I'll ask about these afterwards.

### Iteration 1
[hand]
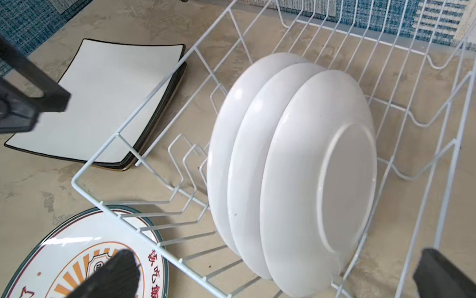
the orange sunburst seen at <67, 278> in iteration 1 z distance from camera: 407 millimeters.
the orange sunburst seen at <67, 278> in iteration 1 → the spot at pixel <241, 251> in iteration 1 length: 272 millimeters.

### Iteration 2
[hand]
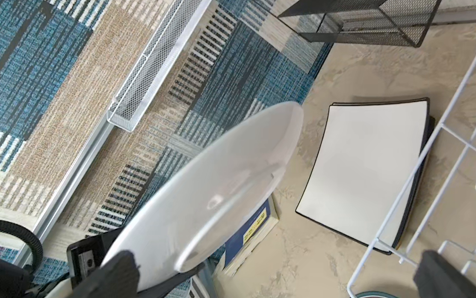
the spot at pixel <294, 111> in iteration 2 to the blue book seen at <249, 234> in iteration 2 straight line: 551 millimeters.
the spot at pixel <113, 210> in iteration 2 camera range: 770 millimeters.
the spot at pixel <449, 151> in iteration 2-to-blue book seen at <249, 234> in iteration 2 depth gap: 331 millimeters.
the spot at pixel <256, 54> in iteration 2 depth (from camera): 761 millimeters.
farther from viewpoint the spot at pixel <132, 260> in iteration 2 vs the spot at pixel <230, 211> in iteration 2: The spot at pixel <230, 211> in iteration 2.
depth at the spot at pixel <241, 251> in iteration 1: 244 millimeters.
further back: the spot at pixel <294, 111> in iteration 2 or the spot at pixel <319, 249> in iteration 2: The spot at pixel <319, 249> in iteration 2.
